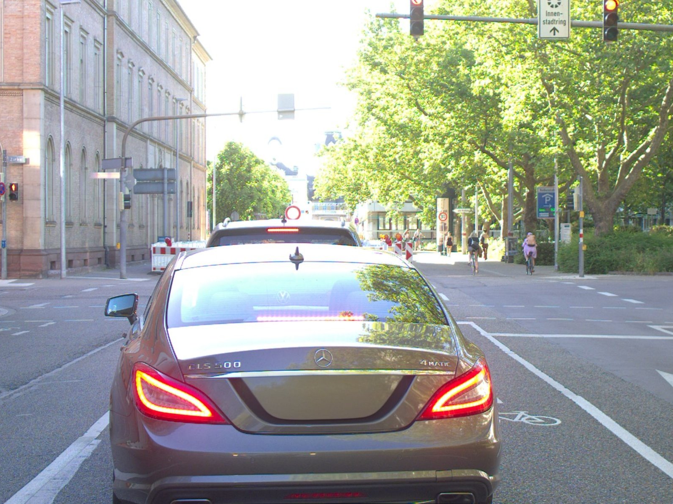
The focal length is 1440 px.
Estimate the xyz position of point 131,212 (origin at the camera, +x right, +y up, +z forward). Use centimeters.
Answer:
(-848, 163, 5985)

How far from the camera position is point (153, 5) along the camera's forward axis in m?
66.3

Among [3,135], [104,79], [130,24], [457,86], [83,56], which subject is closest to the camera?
[3,135]

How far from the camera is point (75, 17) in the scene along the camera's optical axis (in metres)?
45.1

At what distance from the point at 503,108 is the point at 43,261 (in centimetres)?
2814

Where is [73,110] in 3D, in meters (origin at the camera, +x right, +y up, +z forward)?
(-8.79, 4.72, 48.24)

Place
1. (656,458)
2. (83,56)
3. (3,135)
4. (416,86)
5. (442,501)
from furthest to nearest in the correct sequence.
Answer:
(416,86)
(83,56)
(3,135)
(656,458)
(442,501)

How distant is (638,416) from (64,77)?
3776 cm

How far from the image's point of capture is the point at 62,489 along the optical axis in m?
8.59

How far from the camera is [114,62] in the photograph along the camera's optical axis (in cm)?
5649

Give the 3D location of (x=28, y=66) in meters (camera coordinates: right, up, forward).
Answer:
(-9.57, 5.73, 44.87)

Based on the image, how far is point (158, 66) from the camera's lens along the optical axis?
65949 millimetres

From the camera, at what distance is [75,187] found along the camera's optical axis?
45.1 m

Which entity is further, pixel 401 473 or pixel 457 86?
pixel 457 86

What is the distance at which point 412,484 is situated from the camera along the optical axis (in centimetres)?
613

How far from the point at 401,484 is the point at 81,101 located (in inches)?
1749

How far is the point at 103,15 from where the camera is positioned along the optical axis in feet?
177

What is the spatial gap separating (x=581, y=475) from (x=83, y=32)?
1714 inches

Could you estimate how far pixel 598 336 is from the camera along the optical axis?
70.1 ft

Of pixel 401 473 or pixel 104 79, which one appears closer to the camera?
pixel 401 473

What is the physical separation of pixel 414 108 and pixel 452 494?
66.6 m

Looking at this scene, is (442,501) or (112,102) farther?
(112,102)

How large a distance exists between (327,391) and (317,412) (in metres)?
0.10
